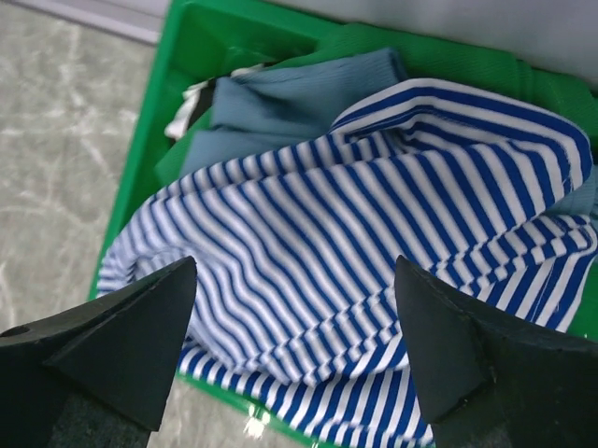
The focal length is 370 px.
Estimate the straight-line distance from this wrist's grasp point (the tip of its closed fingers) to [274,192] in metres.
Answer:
0.046

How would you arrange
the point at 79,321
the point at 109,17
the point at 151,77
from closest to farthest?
the point at 79,321, the point at 151,77, the point at 109,17

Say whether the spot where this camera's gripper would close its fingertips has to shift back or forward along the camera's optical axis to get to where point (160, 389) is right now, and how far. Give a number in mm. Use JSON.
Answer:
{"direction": "back", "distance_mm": 36}

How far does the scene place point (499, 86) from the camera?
0.589ft

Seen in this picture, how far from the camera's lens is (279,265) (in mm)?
184

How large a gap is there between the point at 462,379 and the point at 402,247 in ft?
0.303

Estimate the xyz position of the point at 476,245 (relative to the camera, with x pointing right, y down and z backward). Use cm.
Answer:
(7.8, 1.1, -16.7)

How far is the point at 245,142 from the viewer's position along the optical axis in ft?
0.675

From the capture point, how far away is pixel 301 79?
0.204 metres

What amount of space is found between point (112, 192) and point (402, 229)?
265mm

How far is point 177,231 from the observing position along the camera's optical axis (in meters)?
0.190

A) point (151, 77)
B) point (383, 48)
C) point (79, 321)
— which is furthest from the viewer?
point (151, 77)

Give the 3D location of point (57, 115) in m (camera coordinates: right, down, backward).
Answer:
(-0.226, -0.097, -0.330)

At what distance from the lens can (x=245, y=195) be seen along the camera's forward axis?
181 millimetres

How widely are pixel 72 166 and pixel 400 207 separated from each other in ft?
1.002

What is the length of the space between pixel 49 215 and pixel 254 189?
26.8cm

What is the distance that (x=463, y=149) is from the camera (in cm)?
16.2

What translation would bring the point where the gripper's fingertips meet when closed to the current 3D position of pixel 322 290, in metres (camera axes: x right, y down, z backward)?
(0.013, 0.015, -0.033)

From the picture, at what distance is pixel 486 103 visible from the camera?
0.167 meters

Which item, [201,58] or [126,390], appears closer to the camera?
[126,390]

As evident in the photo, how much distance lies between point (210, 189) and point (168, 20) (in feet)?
0.397

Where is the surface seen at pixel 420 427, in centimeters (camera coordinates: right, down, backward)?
(6.3, 11.3, -20.0)

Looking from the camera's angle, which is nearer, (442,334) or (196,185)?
(442,334)

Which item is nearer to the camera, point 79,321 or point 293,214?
point 79,321

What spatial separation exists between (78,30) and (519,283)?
39.0 cm

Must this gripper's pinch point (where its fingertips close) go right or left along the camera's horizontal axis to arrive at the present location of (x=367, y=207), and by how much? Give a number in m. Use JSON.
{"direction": "right", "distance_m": 0.034}

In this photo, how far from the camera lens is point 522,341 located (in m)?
0.066
